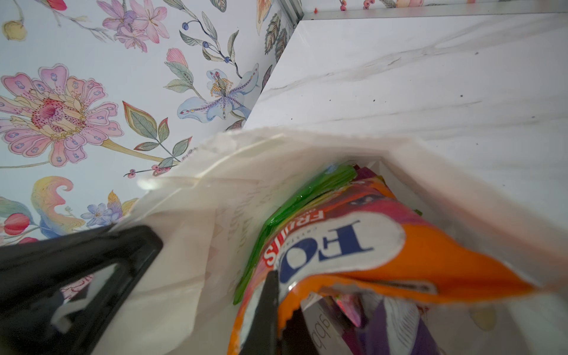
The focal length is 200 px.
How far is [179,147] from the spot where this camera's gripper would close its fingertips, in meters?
0.452

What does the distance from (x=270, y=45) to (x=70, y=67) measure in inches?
15.92

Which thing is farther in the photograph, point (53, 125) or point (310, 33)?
point (310, 33)

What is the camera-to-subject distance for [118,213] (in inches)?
17.18

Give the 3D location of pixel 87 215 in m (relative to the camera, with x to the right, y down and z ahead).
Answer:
(-0.383, 0.086, 0.400)

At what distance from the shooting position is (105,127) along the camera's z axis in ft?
1.195

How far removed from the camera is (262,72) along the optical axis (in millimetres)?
540

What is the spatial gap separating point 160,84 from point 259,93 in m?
0.249

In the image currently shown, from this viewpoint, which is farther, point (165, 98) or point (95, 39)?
point (165, 98)

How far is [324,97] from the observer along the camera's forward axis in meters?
0.396

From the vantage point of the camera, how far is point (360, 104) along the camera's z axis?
350 millimetres

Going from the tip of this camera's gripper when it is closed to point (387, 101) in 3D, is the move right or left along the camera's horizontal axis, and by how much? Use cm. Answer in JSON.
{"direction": "right", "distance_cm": 18.0}

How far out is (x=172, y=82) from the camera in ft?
1.337

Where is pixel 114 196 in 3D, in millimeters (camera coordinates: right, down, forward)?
(-344, 53, 418)

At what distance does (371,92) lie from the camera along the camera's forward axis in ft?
1.133

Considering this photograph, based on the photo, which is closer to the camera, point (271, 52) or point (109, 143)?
point (109, 143)

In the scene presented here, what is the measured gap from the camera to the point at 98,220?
0.417m

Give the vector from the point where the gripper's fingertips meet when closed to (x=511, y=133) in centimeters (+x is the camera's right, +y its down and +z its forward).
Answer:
(28.0, -9.1, 14.2)

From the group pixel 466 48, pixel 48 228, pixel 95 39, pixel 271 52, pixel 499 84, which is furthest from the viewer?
pixel 271 52

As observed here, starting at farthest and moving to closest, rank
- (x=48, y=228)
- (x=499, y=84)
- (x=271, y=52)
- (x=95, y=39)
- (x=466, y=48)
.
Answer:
(x=271, y=52) → (x=48, y=228) → (x=95, y=39) → (x=466, y=48) → (x=499, y=84)

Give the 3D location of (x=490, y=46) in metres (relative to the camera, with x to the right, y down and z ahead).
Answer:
(0.294, -0.158, 0.272)

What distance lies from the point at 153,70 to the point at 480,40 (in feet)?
1.749

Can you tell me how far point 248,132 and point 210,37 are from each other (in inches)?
17.19

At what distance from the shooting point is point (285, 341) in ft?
0.193

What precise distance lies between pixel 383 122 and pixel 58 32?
19.77 inches

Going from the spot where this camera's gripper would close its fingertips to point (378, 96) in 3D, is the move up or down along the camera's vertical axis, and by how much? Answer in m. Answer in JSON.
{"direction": "up", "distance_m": 0.168}

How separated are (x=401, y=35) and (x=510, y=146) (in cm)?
23.0
